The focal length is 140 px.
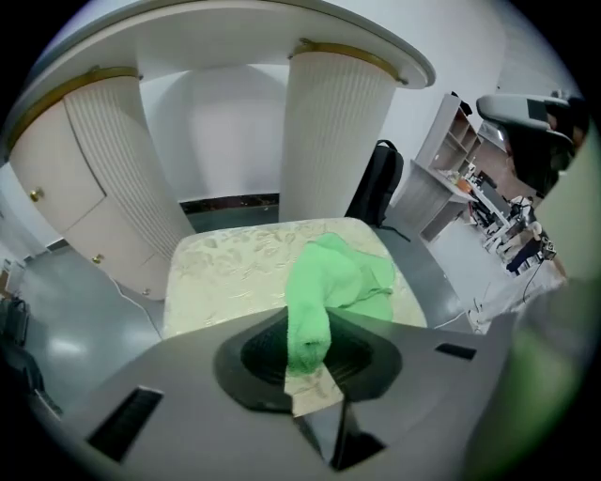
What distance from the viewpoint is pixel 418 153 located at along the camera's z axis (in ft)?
2.67

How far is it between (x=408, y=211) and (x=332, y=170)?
3.592ft

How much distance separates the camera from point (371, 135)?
0.29m

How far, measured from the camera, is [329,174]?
1.197ft

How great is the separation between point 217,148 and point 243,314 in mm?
740

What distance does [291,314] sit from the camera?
0.324 ft

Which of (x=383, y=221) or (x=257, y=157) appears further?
(x=383, y=221)

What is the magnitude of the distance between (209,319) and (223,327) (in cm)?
7.7

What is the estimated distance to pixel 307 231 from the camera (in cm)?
21.4

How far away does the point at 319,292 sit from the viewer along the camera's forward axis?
0.11 meters

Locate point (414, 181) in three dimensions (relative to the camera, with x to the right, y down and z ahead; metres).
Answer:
(0.937, -0.476, 0.938)

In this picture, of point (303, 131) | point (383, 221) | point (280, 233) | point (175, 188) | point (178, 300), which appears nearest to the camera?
point (178, 300)

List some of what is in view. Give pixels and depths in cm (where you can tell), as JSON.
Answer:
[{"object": "cloth", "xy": [324, 281]}, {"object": "fluted column", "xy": [338, 142], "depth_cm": 28.9}, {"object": "black backpack", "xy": [376, 183], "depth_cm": 71.6}, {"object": "seat", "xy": [224, 267], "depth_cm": 15.9}, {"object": "ribbed cabinet", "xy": [103, 170]}]

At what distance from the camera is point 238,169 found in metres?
0.67

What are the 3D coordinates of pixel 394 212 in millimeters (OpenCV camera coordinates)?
(790, -224, 1057)

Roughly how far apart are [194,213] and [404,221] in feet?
5.04

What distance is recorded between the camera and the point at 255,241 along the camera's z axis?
0.619ft

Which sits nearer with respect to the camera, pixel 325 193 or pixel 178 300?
pixel 178 300
